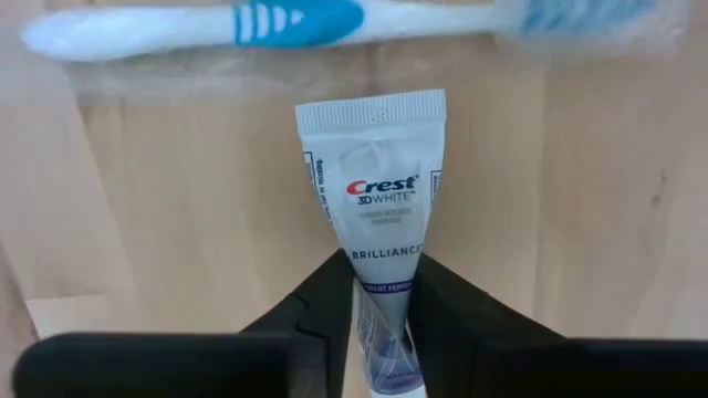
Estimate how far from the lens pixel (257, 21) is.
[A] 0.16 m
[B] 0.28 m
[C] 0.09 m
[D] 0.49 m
C
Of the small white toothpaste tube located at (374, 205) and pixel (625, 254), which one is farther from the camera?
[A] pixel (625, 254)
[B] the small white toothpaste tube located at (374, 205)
A
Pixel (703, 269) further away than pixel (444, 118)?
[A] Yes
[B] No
A
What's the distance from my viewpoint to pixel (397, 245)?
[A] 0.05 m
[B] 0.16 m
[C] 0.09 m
C
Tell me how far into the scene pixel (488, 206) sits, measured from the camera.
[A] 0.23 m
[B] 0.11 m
B
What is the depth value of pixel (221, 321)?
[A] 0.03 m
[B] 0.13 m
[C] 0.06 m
B
